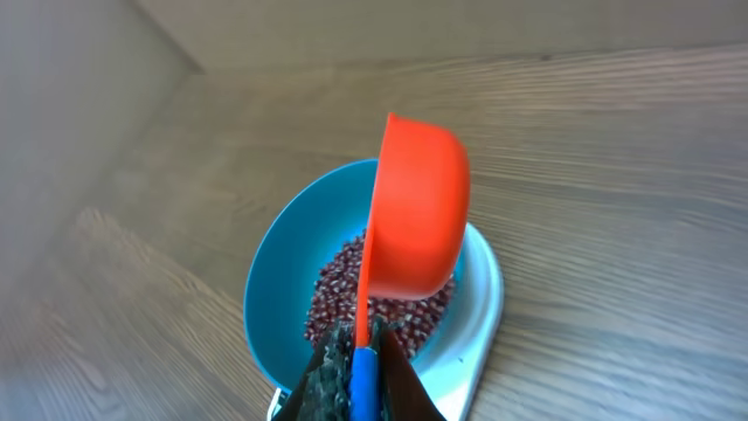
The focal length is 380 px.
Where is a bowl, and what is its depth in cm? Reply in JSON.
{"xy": [323, 218], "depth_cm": 32.0}
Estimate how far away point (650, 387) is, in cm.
22.5
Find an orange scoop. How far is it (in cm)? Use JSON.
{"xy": [422, 185], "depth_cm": 10.7}
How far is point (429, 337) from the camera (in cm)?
25.2
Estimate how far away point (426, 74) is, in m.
0.478
